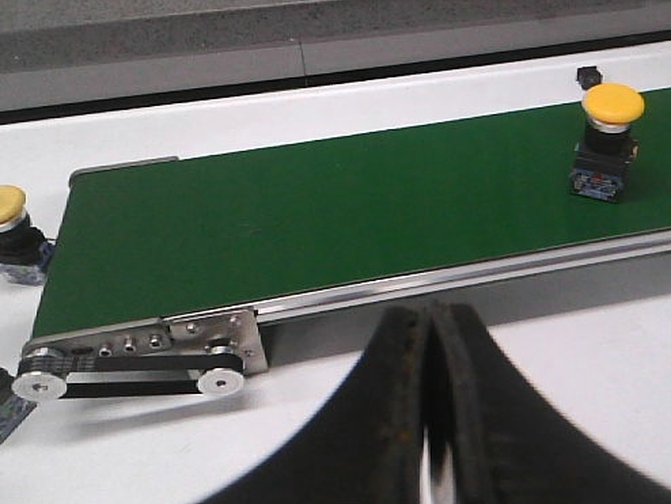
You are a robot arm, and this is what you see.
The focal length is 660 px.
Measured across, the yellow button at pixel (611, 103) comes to 3.7 cm.
